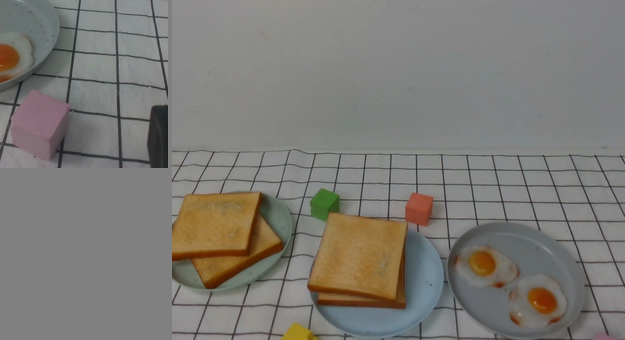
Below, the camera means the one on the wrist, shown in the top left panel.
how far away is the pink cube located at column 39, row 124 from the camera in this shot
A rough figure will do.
22 centimeters.
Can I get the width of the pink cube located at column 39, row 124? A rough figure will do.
4 centimeters.
